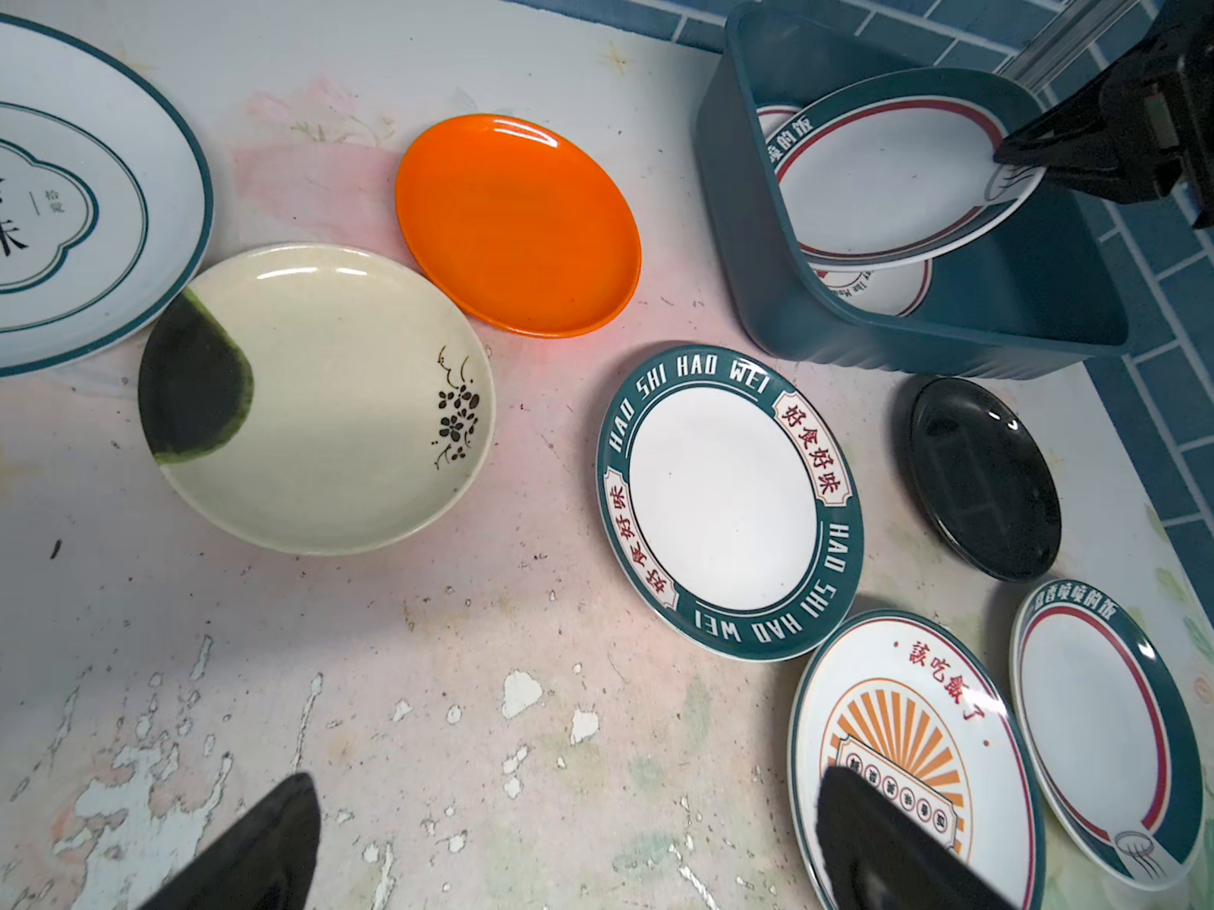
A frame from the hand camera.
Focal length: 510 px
In this photo, with respect to the orange plate at 517,222, does the plastic bin at 1023,311 appear left or right?
right

If the plastic bin at 1023,311 were picked up and set down at the cream plate at 315,393, which way would it have moved across the image: left or right?
left

If the plastic bin at 1023,311 were slid to the lettered plate at 724,481, which way would it move in the image, down or up?
down

If the cream plate at 315,393 is the reference, is the plastic bin at 1023,311 closer to the camera or farther away?
farther

The location of the orange plate at 517,222: how do I move the lettered plate at 724,481 there, using the camera's left/right, up/down and forward/back? Give it in centimeters. Positive means right and up and forward.
(-13.1, +15.5, +0.5)

The orange plate at 517,222 narrower than 9 cm?
Nope

